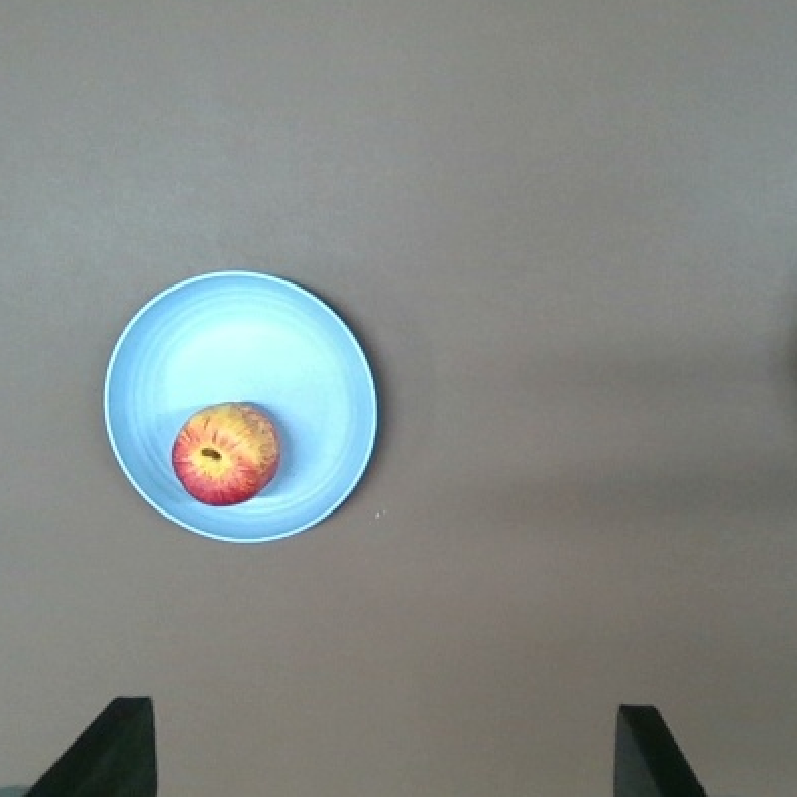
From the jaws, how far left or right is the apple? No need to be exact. Left: 137mm.
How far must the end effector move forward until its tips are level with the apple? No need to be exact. 377mm.
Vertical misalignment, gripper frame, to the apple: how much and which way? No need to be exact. Up: 29mm.
